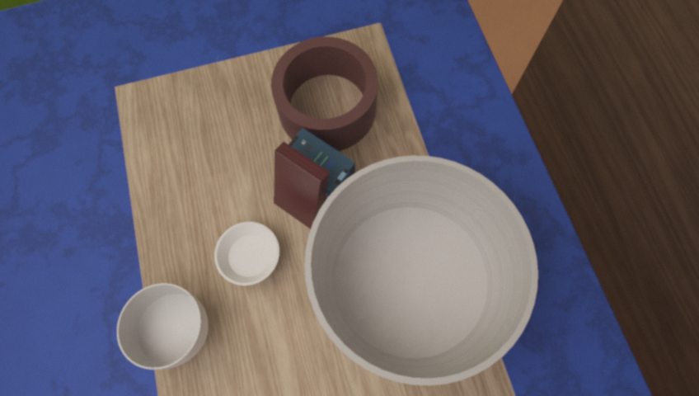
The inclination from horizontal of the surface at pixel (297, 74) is 90 deg.
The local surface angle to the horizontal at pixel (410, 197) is 70 deg.
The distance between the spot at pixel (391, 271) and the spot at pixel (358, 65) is 19 centimeters.
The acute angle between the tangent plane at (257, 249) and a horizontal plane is 0 deg.
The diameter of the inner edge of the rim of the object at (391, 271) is 16 centimeters.
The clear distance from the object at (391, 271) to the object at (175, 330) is 9 centimeters.
